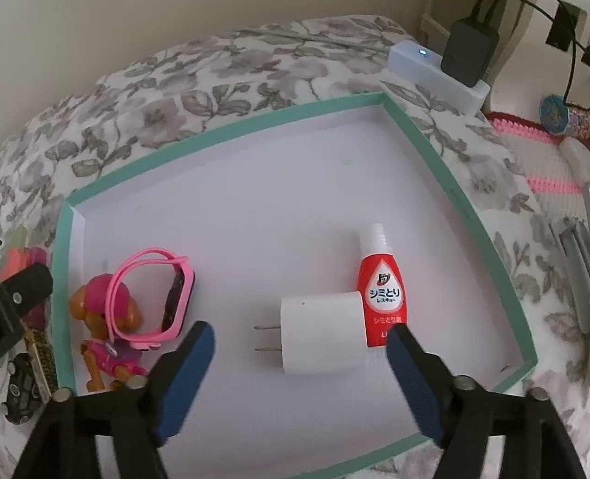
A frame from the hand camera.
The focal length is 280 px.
The distance from the camera to the point at 472,276 is 16.1 cm.
The depth of the point at 346,92 is 24.5 cm.
The depth of the point at 426,170 is 18.8 cm.
Between the point at 346,92 and the point at 258,312, the distance is 21.5 cm.
From the lens, the point at 221,434 is about 13.1 cm away.
The depth of the point at 436,229 is 17.7 cm.
Relative to the camera, the point at 258,312 sits at a depth of 16.2 cm.
